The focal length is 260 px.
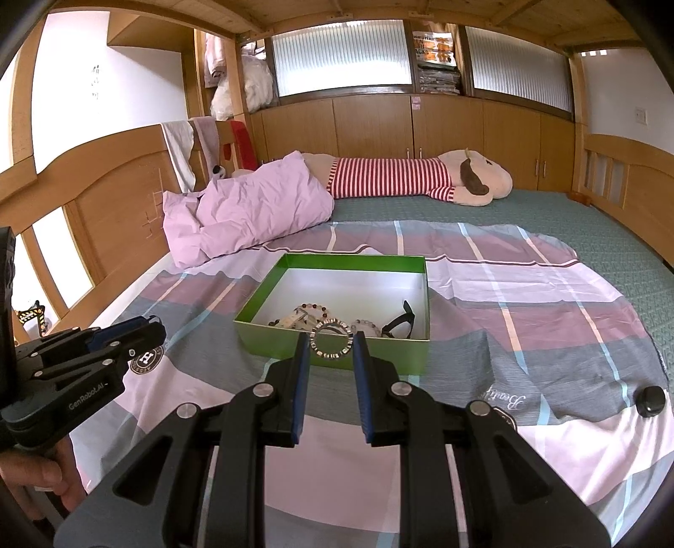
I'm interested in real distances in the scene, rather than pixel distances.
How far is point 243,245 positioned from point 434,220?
0.59 metres

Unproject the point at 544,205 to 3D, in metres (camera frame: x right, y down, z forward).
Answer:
(0.944, -0.309, 0.847)

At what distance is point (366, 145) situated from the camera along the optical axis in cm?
115.8

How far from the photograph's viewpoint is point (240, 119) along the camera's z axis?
1.10 metres

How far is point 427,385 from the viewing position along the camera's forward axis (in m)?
0.30

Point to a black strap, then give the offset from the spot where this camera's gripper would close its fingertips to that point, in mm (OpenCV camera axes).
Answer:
(399, 320), offset (102, 36, 266)

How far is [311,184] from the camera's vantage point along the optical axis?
796 millimetres

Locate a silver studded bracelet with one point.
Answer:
(332,354)

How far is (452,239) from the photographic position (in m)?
0.64

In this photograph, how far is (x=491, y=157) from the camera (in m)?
1.05

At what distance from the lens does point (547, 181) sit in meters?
1.02

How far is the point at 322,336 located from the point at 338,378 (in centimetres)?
23.8

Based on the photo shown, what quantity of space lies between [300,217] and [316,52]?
1003mm

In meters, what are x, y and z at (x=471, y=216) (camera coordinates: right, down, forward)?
(0.471, -0.200, 0.783)

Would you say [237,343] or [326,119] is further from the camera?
[326,119]

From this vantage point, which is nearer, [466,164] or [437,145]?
[466,164]

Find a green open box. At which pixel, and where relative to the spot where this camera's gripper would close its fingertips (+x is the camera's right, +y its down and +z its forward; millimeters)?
(253, 314), offset (-131, 29, 276)

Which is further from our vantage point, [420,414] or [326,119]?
[326,119]

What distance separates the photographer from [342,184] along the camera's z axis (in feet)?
3.38

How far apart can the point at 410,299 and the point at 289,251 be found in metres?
0.36
